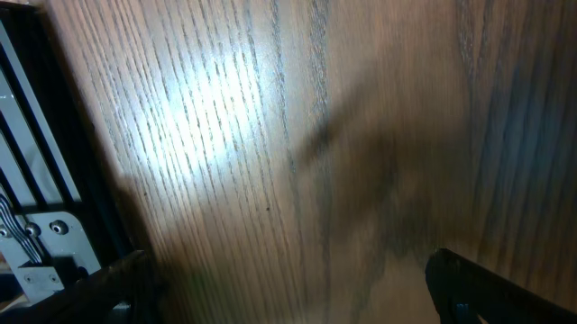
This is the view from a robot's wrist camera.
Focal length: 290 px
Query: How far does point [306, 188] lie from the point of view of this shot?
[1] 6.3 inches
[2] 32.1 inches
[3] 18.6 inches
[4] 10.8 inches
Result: [1]
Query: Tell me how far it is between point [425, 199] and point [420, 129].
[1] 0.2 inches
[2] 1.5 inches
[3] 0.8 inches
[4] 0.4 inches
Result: [2]
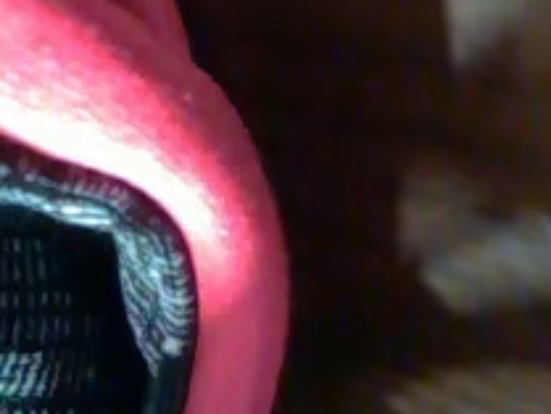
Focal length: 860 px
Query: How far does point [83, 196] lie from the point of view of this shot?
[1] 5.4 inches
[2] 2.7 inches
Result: [2]
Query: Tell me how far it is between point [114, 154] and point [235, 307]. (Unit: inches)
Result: 0.6 inches.
